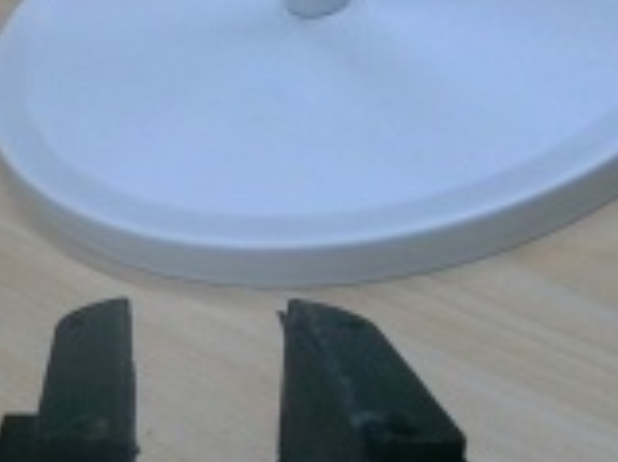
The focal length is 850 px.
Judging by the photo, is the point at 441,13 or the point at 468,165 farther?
the point at 441,13

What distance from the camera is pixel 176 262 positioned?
198mm

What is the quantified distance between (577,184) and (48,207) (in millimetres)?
124

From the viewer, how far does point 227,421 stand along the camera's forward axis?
17.1 cm

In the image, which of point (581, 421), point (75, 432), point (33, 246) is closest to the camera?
point (75, 432)

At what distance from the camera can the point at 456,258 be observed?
7.63 inches

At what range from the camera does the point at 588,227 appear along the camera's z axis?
20.0 centimetres

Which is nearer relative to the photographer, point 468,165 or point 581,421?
point 581,421

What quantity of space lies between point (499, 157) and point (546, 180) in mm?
13

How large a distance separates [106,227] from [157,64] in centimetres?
6.9

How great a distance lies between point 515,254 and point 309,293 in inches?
1.76

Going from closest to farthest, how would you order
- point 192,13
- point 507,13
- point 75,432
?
point 75,432 < point 507,13 < point 192,13

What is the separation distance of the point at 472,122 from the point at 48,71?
127 millimetres

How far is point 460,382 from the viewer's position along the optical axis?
0.173m

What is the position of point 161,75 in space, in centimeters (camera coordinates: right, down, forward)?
(-4.3, -4.5, 24.7)

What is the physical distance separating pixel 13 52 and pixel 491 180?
6.20 inches

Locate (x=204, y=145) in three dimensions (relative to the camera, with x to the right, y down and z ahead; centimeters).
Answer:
(-2.8, -2.2, 22.2)

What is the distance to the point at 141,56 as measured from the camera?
256 mm

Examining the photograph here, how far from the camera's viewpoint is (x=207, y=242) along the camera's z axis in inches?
7.63

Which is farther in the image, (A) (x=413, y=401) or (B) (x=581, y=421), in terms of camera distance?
(B) (x=581, y=421)

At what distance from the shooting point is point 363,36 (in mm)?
248

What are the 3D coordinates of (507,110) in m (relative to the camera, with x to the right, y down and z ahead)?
(0.045, -0.028, 0.216)

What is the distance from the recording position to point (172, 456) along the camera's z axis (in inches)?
6.55
